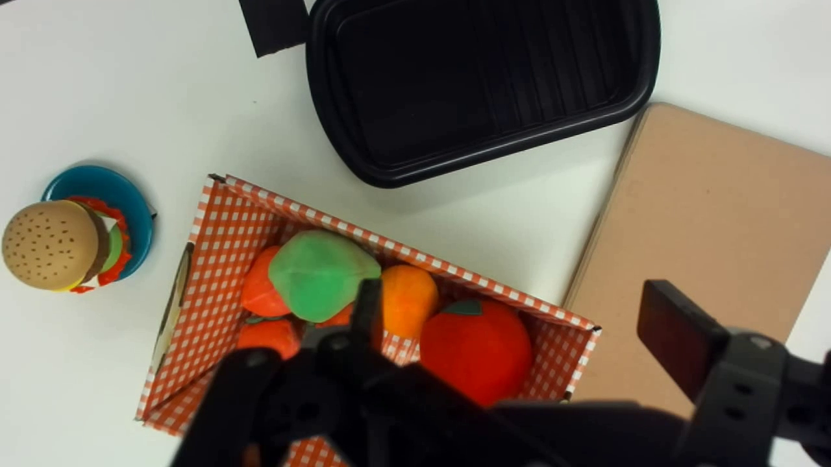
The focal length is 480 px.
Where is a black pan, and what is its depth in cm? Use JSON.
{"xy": [484, 82], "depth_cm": 37.7}
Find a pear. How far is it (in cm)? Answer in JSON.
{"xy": [321, 275], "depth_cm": 30.4}
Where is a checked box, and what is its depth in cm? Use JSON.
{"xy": [220, 278], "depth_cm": 34.2}
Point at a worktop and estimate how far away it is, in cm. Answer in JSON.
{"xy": [194, 116], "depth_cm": 39.2}
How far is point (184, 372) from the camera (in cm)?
34.7
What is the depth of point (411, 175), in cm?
36.5
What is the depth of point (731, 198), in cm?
36.8
